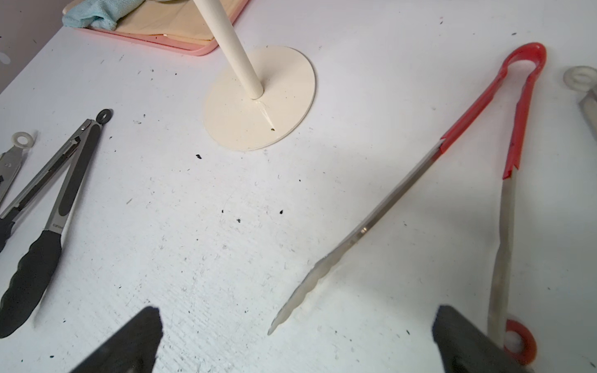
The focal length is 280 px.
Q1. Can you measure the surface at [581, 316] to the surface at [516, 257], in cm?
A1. 4.2

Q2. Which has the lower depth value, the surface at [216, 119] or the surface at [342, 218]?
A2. surface at [342, 218]

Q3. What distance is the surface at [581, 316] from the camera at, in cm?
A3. 18.1

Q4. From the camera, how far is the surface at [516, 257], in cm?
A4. 20.0

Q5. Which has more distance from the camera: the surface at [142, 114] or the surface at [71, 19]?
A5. surface at [71, 19]

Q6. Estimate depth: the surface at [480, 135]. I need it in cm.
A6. 23.6

